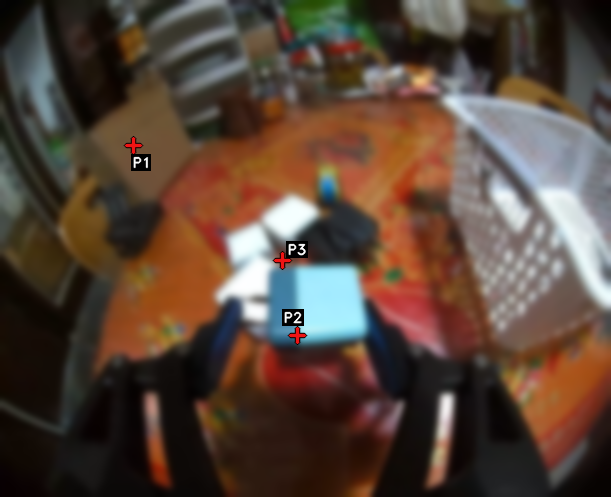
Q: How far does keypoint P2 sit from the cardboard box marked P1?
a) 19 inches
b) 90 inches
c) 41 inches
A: a
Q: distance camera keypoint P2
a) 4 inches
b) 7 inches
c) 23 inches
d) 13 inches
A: a
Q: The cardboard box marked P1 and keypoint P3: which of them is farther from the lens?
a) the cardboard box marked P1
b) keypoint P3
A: a
